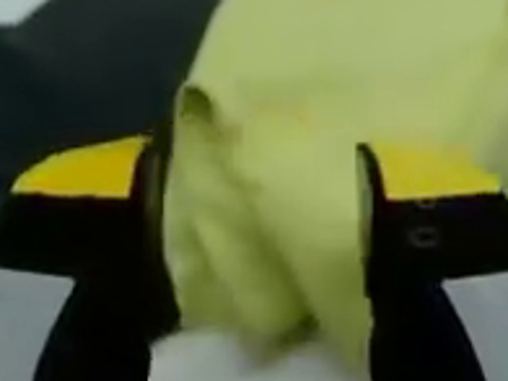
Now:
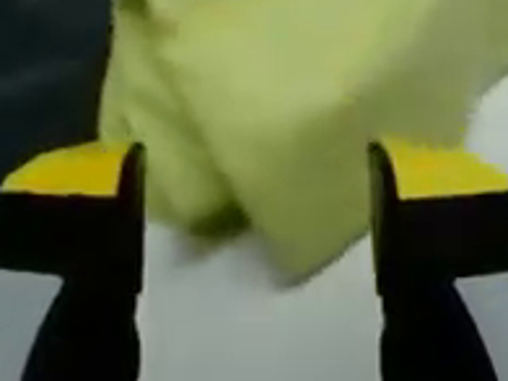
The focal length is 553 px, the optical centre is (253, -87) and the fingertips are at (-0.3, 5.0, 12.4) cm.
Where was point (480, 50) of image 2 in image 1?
out of view
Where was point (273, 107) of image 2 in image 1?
[339, 209]
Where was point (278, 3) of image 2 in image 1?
[342, 101]
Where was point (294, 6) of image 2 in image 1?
[358, 103]
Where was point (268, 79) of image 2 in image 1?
[333, 178]
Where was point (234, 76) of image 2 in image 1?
[300, 177]
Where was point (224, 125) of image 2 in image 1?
[292, 231]
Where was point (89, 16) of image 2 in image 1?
[140, 110]
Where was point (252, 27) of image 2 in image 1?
[318, 129]
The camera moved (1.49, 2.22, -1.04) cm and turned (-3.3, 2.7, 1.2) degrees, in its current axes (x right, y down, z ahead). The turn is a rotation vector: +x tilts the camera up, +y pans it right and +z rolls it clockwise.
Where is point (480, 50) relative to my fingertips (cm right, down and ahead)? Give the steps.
Same point in image 1: out of view, so can't triangulate
Estimated depth ≈ 17.7 cm
Right of the camera ≈ 7.9 cm
Down from the camera ≈ 4.8 cm
From the fingertips = (right, down, depth) - fingertips = (7.9, 4.8, 17.7) - (-0.3, 5.0, 12.4) = (8.2, -0.2, 5.3) cm
Would the fingertips close on that exact spot? no
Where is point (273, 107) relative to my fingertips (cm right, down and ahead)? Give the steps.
Same point in image 1: (339, 209)
Lens distortion: too large to triangulate
Estimated depth ≈ 14.5 cm
Right of the camera ≈ 0.5 cm
Down from the camera ≈ 5.3 cm
From the fingertips = (right, down, depth) - fingertips = (0.5, 5.3, 14.5) - (-0.3, 5.0, 12.4) = (0.8, 0.3, 2.1) cm
Would the fingertips close on that exact spot? no
